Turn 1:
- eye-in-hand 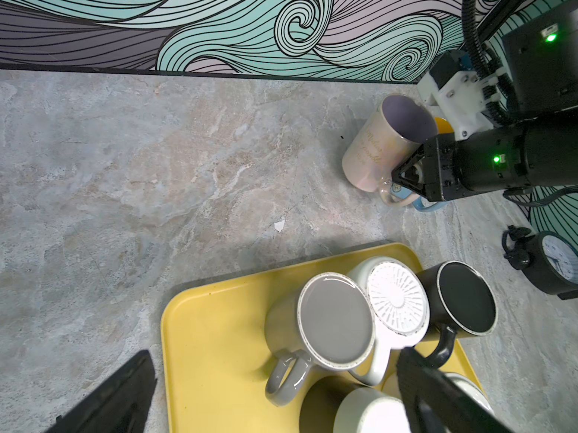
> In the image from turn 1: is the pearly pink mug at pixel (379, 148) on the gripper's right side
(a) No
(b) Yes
(b) Yes
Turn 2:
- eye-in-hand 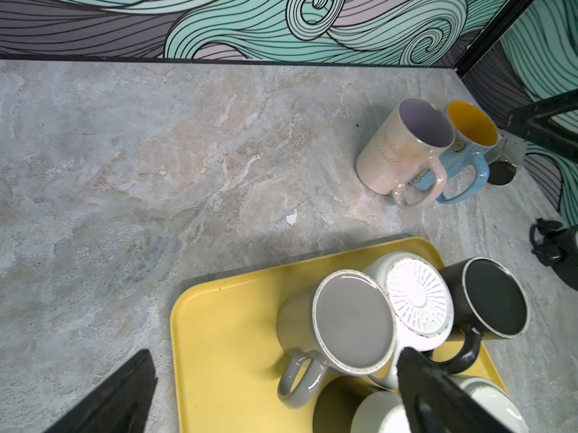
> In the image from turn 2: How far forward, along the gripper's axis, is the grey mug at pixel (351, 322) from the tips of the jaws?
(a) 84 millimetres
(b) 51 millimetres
(a) 84 millimetres
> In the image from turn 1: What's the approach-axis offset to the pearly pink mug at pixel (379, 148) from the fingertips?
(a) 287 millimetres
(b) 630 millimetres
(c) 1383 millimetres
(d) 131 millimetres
(a) 287 millimetres
